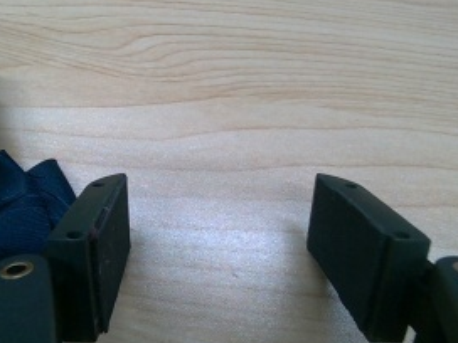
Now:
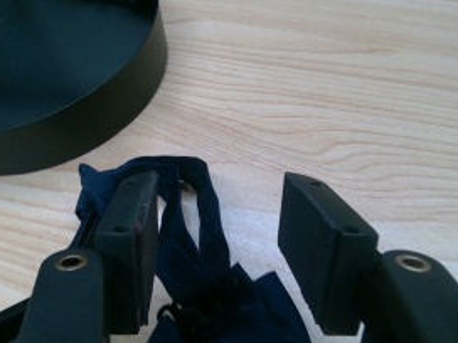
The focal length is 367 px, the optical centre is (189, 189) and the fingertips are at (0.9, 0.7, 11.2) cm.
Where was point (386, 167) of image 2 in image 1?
[186, 53]
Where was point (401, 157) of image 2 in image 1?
[202, 43]
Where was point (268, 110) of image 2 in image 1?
[70, 12]
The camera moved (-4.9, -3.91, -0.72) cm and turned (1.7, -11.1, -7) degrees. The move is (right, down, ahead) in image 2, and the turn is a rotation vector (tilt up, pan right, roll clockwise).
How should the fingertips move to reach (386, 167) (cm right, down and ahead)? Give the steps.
Match in image 1: (186, 53)
Lens distortion: small
Corrected for the turn = (186, 53) rotated by (-1.7, 11.1, 7) degrees = (274, 67)
Disparity in x = 274 - 386 = -112 px
Pixels from centre = 274 - 189 = 85 px
Depth = (focal length * move right - pixels from centre * move ahead) / disparity = (367 * (-4.9) - 85 * (-0.72)) / (-112) = (-1798.3 - (-61.2)) / (-112) = -1737.1 / (-112) = 15.5 cm
Right of the camera = (x - centre x) * depth / focal length = (386 - 189) * 15.5 / 367 = 8.3 cm
Down from the camera = (y - centre y) * depth / focal length = (167 - 189) * 15.5 / 367 = -0.9 cm
From the fingertips = (right, down, depth) - fingertips = (8.3, -0.9, 15.5) - (0.9, 0.7, 11.2) = (7.4, -1.6, 4.3) cm
Between the fingers? no
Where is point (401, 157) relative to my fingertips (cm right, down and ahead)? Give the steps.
Match in image 1: (202, 43)
Lens distortion: small
Corrected for the turn = (202, 43) rotated by (-1.7, 11.1, 7) degrees = (292, 58)
Disparity in x = 292 - 401 = -109 px
Pixels from centre = 292 - 189 = 103 px
Depth = (focal length * move right - pixels from centre * move ahead) / disparity = (367 * (-4.9) - 103 * (-0.72)) / (-109) = (-1798.3 - (-74.16)) / (-109) = -1724.14 / (-109) = 15.8 cm
Right of the camera = (x - centre x) * depth / focal length = (401 - 189) * 15.8 / 367 = 9.1 cm
Down from the camera = (y - centre y) * depth / focal length = (157 - 189) * 15.8 / 367 = -1.4 cm
From the fingertips = (right, down, depth) - fingertips = (9.1, -1.4, 15.8) - (0.9, 0.7, 11.2) = (8.2, -2.1, 4.6) cm
Between the fingers? no
